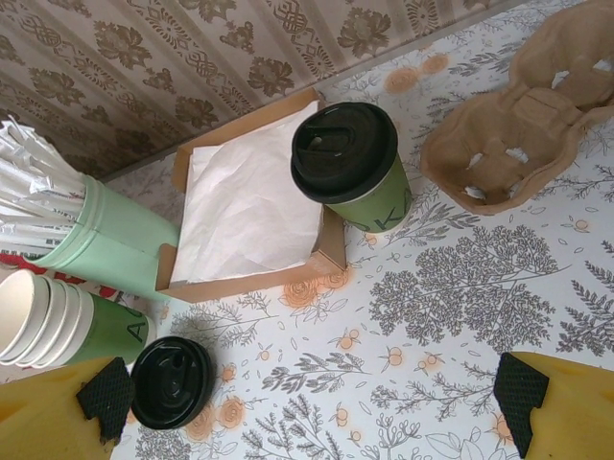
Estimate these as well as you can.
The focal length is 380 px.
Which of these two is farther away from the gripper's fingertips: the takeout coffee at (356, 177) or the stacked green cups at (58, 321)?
stacked green cups
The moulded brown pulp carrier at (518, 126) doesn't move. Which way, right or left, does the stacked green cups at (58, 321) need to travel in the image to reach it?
right
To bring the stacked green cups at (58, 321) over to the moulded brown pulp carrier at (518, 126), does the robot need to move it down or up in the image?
up
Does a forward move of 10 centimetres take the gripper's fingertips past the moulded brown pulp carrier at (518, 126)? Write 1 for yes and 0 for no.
0
